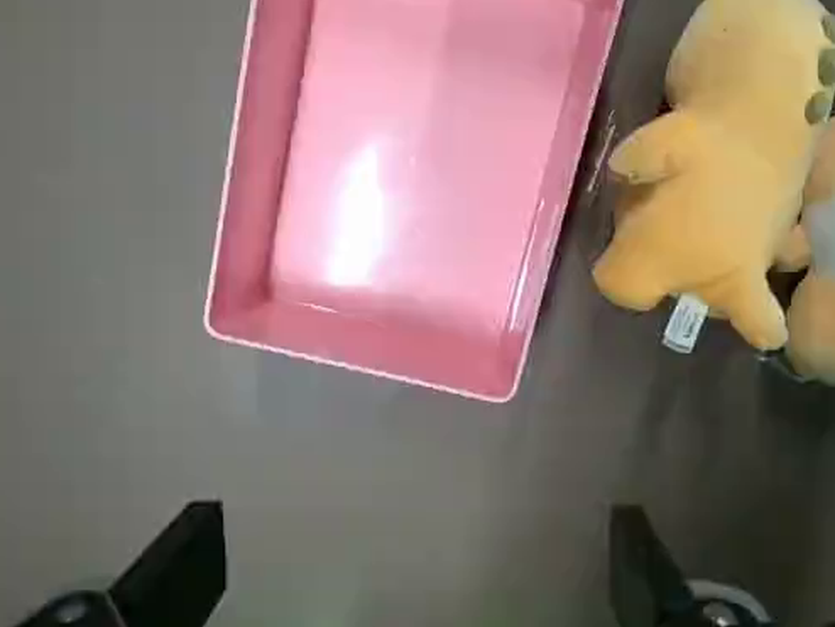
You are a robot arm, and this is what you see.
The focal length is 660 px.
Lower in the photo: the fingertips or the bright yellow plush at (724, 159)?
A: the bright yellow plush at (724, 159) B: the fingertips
B: the fingertips

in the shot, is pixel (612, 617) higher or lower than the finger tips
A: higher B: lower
B: lower

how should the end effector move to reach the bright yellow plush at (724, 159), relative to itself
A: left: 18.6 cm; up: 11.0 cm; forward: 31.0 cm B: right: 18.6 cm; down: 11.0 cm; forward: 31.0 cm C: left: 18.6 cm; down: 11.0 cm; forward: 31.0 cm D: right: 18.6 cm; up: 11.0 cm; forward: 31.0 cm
D: right: 18.6 cm; up: 11.0 cm; forward: 31.0 cm

